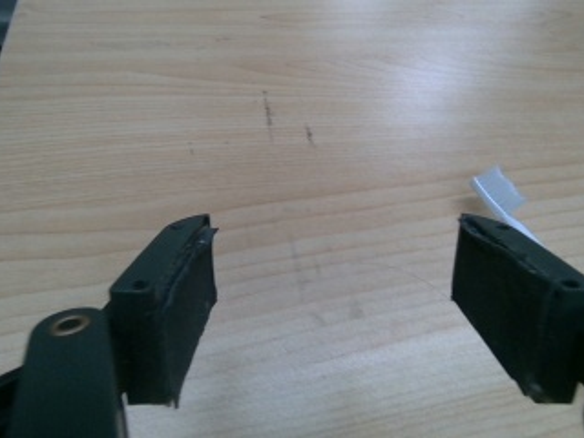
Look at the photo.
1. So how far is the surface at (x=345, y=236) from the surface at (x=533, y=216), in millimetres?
About 99 mm
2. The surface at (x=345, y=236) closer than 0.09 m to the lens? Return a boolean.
False
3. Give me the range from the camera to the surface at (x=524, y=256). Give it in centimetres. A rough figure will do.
About 8 cm
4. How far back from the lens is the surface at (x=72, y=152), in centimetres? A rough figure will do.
About 20 cm
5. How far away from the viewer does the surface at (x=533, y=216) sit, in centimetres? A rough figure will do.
About 20 cm
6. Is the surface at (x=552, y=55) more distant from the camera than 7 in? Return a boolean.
True
